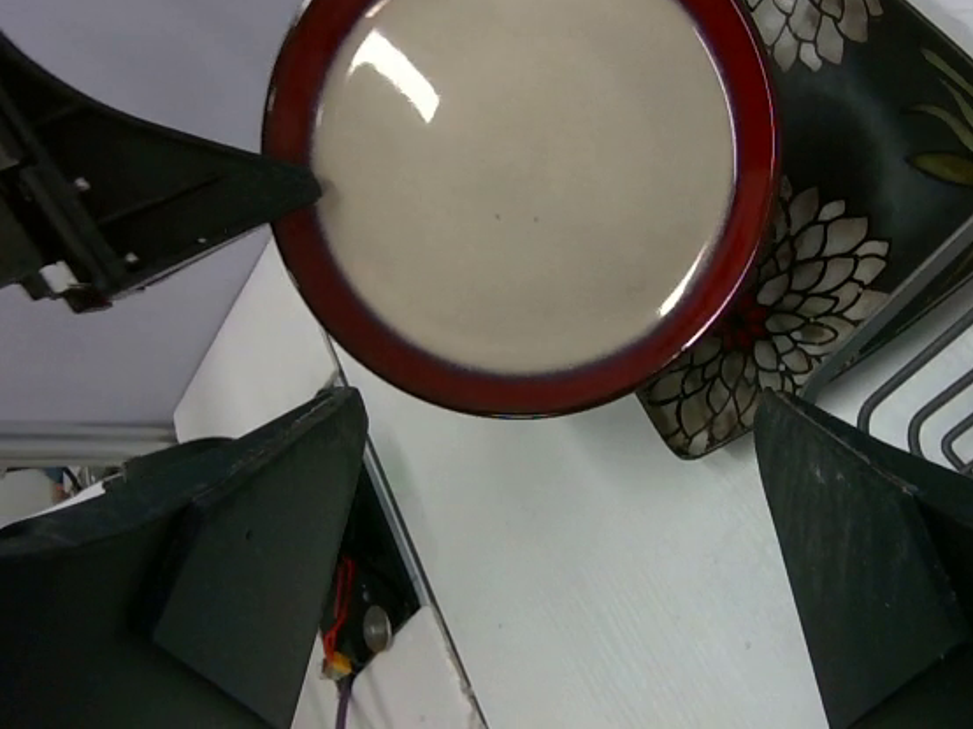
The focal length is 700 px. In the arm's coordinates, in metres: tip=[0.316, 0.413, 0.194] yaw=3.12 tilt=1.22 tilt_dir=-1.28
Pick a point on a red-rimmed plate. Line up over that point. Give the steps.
Red-rimmed plate: pixel (520, 92)
Spot straight below the gripper: (854, 437)
Error right in the image ≈ -0.076 m
Error up in the image ≈ 0.135 m
Image right, in the arm's axes = (cos(yaw), sin(yaw)) = (cos(3.12), sin(3.12)) = (-1.000, 0.022)
Image up, in the arm's axes = (-sin(yaw), cos(yaw)) = (-0.022, -1.000)
Move = error right · image right + error up · image up = -0.076 · (-1.000, 0.022) + 0.135 · (-0.022, -1.000) = (0.073, -0.137) m
Target = tip + move = (0.316, 0.413) + (0.073, -0.137) = (0.389, 0.276) m
Length of the move = √(0.073² + (-0.137)²) = 0.155 m
Already lined up (within 0.02 m)? 0.155 ≥ 0.02, so no
